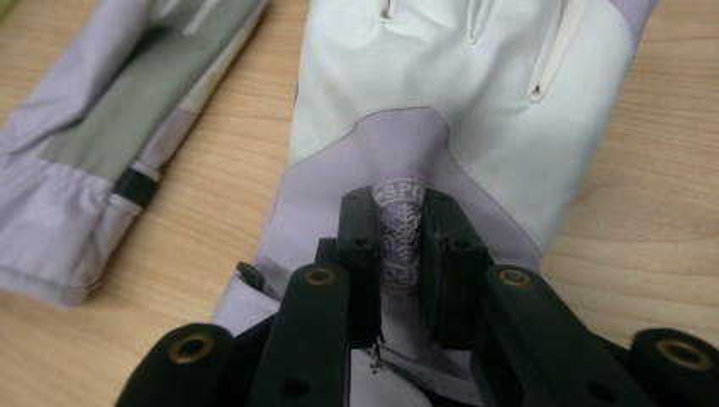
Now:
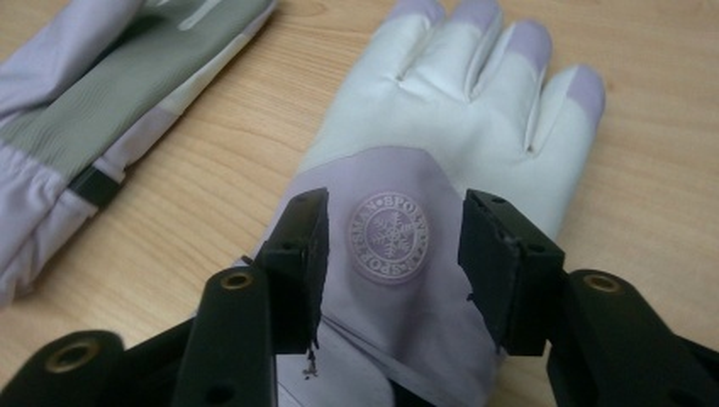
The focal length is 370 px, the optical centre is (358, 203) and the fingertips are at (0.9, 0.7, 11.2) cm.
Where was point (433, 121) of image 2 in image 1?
[433, 68]
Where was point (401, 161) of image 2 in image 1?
[402, 128]
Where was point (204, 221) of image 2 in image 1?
[239, 203]
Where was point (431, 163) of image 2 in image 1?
[437, 122]
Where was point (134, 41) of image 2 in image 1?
[146, 52]
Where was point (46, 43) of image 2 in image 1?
[68, 67]
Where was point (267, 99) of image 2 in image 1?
[274, 85]
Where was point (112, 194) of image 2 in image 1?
[151, 193]
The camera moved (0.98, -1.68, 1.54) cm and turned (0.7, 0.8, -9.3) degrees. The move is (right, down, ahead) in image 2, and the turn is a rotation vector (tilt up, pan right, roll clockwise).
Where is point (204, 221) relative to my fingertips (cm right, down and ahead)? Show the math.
In image 1: (239, 203)
Lens distortion: small
With the camera's turn undone = (239, 203) rotated by (-0.7, -0.8, 9.3) degrees = (235, 188)
Disparity in y = 188 − 221 = -33 px
Pixels from centre = 188 − 203 = -15 px
Depth = (focal length × move down − pixels from centre × move ahead) ÷ disparity = (370 × (-1.68) − (-15) × 1.54) ÷ (-33) = (-621.6 − (-23.1)) ÷ (-33) = -598.5 ÷ (-33) = 18.1 cm
Right of the camera = (x − centre x) × depth ÷ focal length = (204 − 358) × 18.1 ÷ 370 = -7.5 cm
Down from the camera = (y − centre y) × depth ÷ focal length = (221 − 203) × 18.1 ÷ 370 = 0.9 cm
Offset = (right, down, depth) − fingertips = (-7.5, 0.9, 18.1) − (0.9, 0.7, 11.2) = (-8.4, 0.2, 6.9) cm
Between the fingers? no
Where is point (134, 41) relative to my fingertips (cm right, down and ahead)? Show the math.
In image 1: (146, 52)
Lens distortion: small
With the camera's turn undone = (146, 52) rotated by (-0.7, -0.8, 9.3) degrees = (167, 23)
Disparity in x = 167 − 134 = 33 px
Pixels from centre = 167 − 358 = -191 px
Depth = (focal length × move right − pixels from centre × move ahead) ÷ disparity = (370 × 0.98 − (-191) × 1.54) ÷ 33 = (362.6 − (-294.14)) ÷ 33 = 656.74 ÷ 33 = 19.9 cm
Right of the camera ≈ -12.2 cm
Down from the camera ≈ -8.8 cm
Offset = (right, down, depth) − fingertips = (-12.2, -8.8, 19.9) − (0.9, 0.7, 11.2) = (-13.1, -9.5, 8.7) cm
Between the fingers? no
